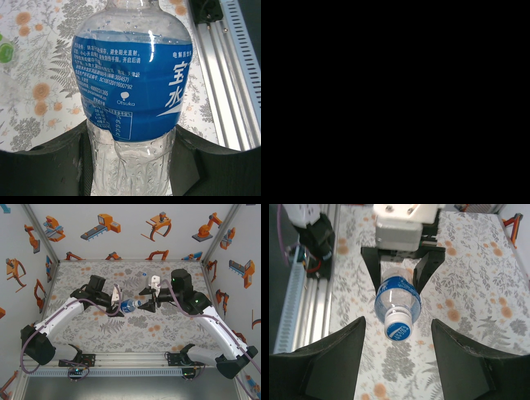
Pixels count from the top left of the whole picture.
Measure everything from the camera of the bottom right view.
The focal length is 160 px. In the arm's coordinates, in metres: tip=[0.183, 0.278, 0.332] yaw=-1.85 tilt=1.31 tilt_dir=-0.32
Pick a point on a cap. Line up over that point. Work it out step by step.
Cap: at (398, 327)
Spot straight below the gripper: (396, 326)
Gap right in the image ≈ 0.003 m
Gap up in the image ≈ 0.000 m
Image right, in the arm's axes = (cos(yaw), sin(yaw)) = (cos(-1.85), sin(-1.85)) = (-0.276, -0.961)
Image up, in the arm's axes = (-sin(yaw), cos(yaw)) = (0.961, -0.276)
Move = gap right × image right + gap up × image up = 0.003 × (-0.276, -0.961) + 0.000 × (0.961, -0.276) = (-0.001, -0.003) m
New position = tip + move = (0.183, 0.278) + (-0.001, -0.003) = (0.182, 0.275) m
Length of the move = √((-0.001)² + (-0.003)²) = 0.003 m
Lined up to begin with (within 0.02 m)? 0.003 < 0.02, so yes
